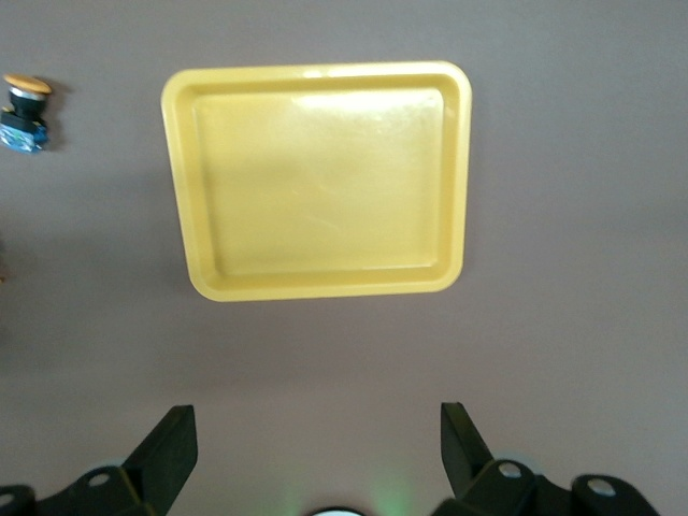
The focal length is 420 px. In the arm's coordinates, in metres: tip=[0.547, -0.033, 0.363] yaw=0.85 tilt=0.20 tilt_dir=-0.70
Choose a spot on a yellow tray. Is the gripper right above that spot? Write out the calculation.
Yellow tray: pixel (317, 177)
Going straight down, the gripper lands at: (332, 215)
Gap right in the image ≈ -0.017 m
Gap up in the image ≈ 0.046 m
Image right, in the arm's axes = (cos(yaw), sin(yaw)) = (cos(0.85), sin(0.85)) = (0.660, 0.751)
Image up, in the arm's axes = (-sin(yaw), cos(yaw)) = (-0.751, 0.660)
Move = gap right × image right + gap up × image up = -0.017 × (0.660, 0.751) + 0.046 × (-0.751, 0.660) = (-0.046, 0.018) m
Target = tip + move = (0.547, -0.033) + (-0.046, 0.018) = (0.501, -0.015) m
Length of the move = √((-0.046)² + 0.018²) = 0.049 m
Lined up (within 0.02 m)? 0.049 ≥ 0.02, so no
